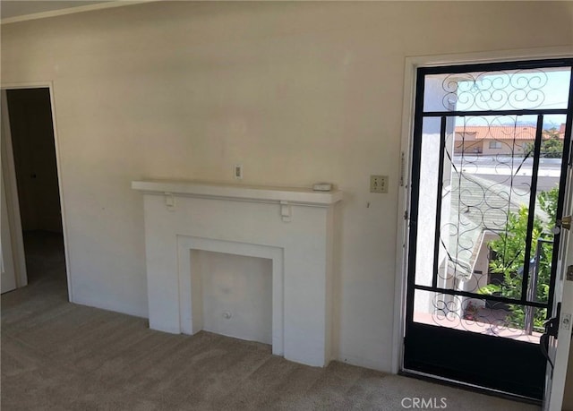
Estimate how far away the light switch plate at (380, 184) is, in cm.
260.5
